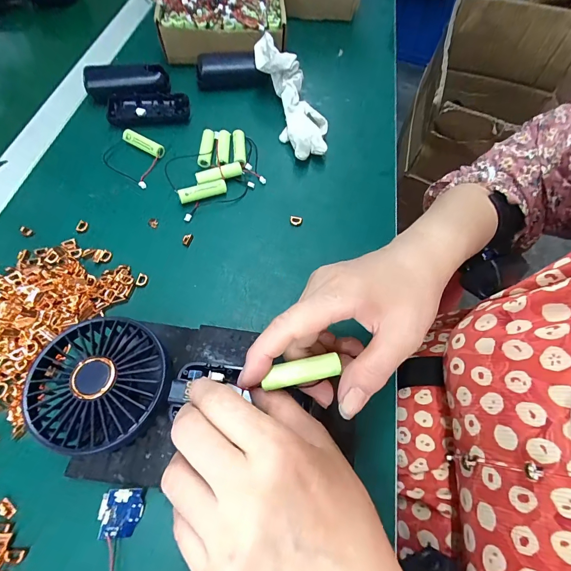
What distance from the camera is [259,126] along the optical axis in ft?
1.402

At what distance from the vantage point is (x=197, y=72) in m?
0.452

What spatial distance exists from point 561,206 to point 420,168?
280 mm

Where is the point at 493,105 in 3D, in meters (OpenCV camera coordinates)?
(0.460, -0.398, 0.746)

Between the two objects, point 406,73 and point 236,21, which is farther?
point 406,73

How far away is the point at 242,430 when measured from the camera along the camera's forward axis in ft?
0.531

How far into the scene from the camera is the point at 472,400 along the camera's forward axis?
23.5 centimetres

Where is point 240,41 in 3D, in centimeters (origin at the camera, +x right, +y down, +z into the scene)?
(-5.9, -31.8, 44.0)

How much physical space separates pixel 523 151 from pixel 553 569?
29.6cm

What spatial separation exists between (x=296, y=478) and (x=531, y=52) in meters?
0.957

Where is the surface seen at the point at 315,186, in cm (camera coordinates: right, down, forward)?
(3.5, -11.3, 38.5)

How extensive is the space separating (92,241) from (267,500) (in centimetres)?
29.5

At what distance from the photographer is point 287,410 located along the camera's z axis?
0.203 meters

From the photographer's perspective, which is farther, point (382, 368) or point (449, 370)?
point (449, 370)

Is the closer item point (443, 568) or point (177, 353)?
point (443, 568)

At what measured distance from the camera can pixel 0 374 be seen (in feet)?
0.866

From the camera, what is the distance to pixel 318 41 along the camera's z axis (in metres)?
0.497

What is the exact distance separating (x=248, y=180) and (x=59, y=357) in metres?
0.252

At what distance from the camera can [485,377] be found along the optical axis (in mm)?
230

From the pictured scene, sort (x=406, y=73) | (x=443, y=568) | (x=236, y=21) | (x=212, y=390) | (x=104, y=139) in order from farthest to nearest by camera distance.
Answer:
(x=406, y=73)
(x=236, y=21)
(x=104, y=139)
(x=443, y=568)
(x=212, y=390)

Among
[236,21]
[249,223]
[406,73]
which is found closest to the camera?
[249,223]

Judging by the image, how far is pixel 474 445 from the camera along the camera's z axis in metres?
0.226

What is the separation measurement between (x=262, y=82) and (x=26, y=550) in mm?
511
